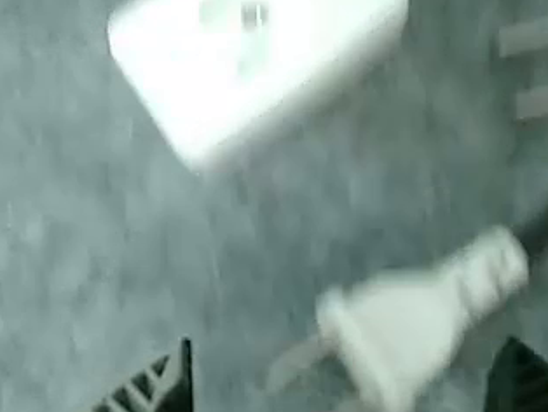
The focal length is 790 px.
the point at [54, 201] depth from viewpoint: 13.6 centimetres
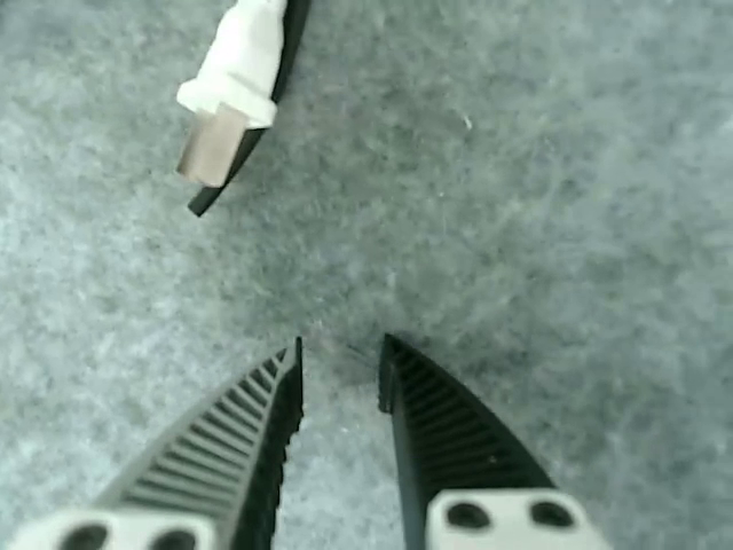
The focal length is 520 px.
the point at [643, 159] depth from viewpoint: 10.3 centimetres
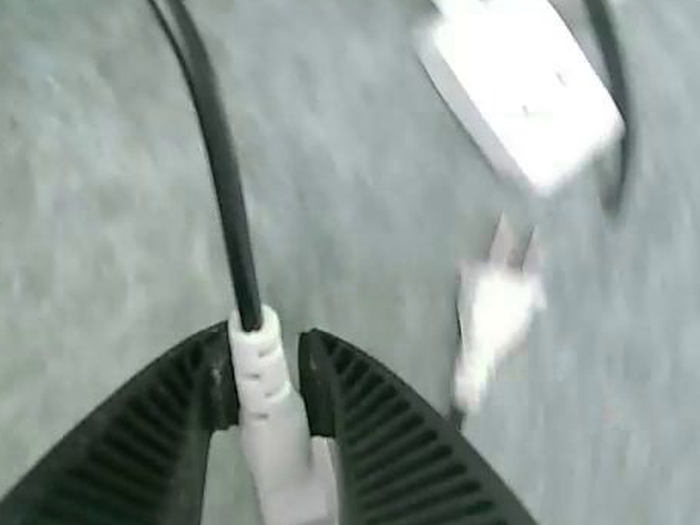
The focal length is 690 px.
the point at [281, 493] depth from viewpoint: 13.0 centimetres
